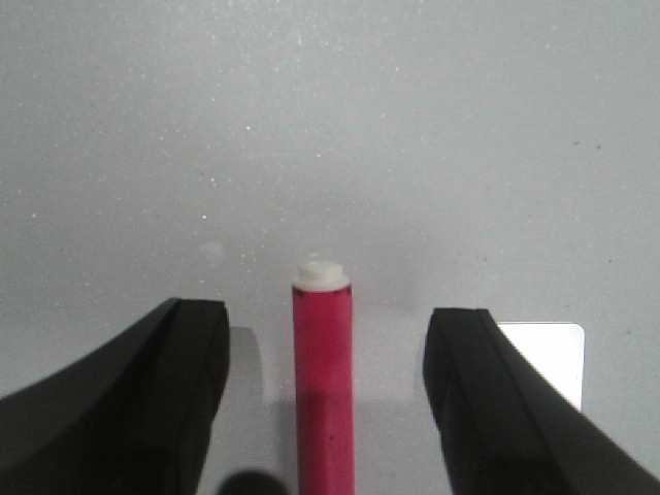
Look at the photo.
Taking 8 cm as the threshold, is point 413,211 beyond it from the camera?
yes
Guess how far point 240,266 is from the lens.
about 13.1 cm
Taking 5.5 cm as the threshold, is point 136,263 beyond it from the camera?
yes
Find the depth of point 225,136.
about 12.9 cm
How far is point 555,74 from where the picture was taken?
about 13.0 cm
How far is point 225,136 to point 397,63?
about 4.7 cm
